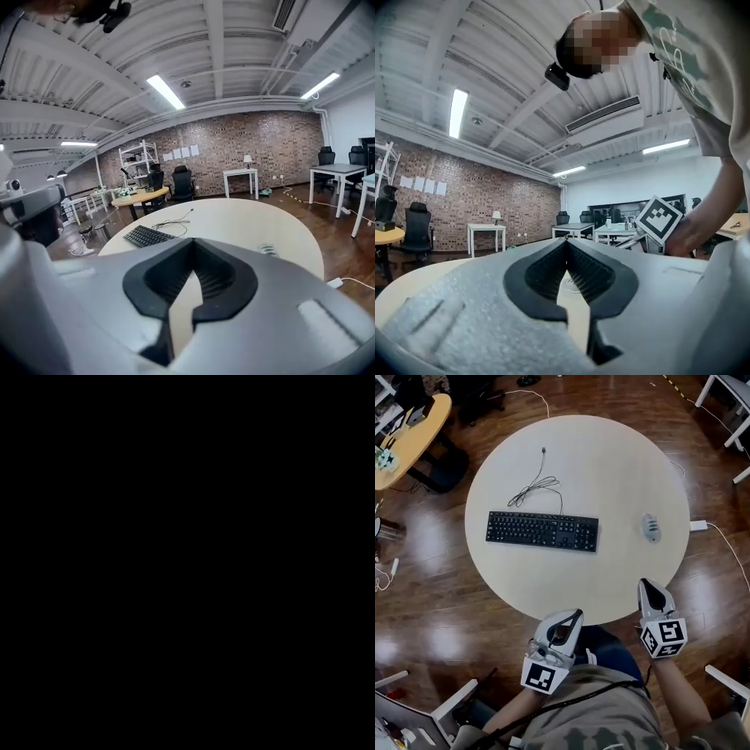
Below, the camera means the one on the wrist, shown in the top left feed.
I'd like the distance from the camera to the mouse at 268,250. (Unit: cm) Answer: 29.8 centimeters.
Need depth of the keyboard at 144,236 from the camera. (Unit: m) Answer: 0.507 meters.
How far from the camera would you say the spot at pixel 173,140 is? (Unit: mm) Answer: 3208 millimeters.
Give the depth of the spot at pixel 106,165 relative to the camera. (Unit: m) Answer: 4.120 meters.
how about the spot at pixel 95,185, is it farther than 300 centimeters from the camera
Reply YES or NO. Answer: YES.
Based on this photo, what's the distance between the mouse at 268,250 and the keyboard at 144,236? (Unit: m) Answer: 0.532 meters.
